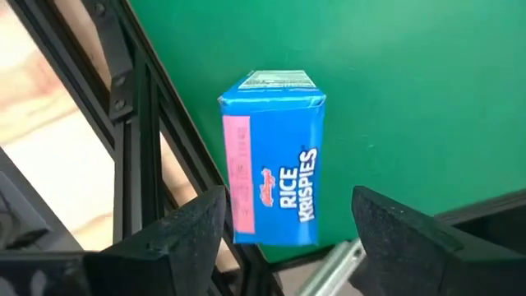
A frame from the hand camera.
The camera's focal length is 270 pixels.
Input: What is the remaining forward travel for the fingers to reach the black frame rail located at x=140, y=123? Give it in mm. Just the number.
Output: 77
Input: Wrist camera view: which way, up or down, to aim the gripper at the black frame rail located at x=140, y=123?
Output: up
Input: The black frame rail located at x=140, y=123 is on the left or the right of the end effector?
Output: left
